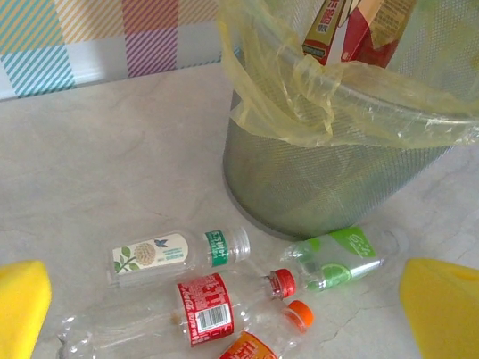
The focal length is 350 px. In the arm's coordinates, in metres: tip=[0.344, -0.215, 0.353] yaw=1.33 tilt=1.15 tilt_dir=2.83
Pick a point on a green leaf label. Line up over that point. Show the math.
Green leaf label: at (218, 243)
Where the gripper would land: below the picture
Gap right in the picture ≈ 0.040 m
Gap up in the picture ≈ 0.134 m
Picture right, in the arm's axes = (cos(yaw), sin(yaw)) = (cos(1.33), sin(1.33)) = (0.238, 0.971)
Picture up, in the arm's axes = (-sin(yaw), cos(yaw)) = (-0.971, 0.238)
Move = gap right × picture right + gap up × picture up = 0.040 × (0.238, 0.971) + 0.134 × (-0.971, 0.238) = (-0.121, 0.071) m
Target = tip + move = (0.344, -0.215) + (-0.121, 0.071) = (0.223, -0.144) m
Distance to move = √((-0.121)² + 0.071²) = 0.140 m
Already lined up (within 0.02 m)? 0.140 ≥ 0.02, so no
